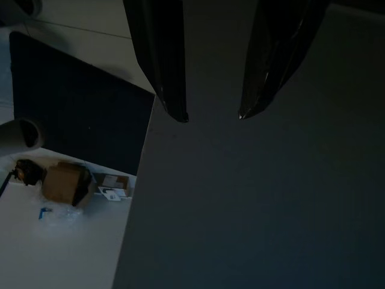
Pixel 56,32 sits 852 millimeters from the camera.
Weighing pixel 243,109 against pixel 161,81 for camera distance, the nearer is pixel 161,81.
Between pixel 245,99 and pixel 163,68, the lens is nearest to pixel 163,68.
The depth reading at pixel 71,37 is 856 millimeters.
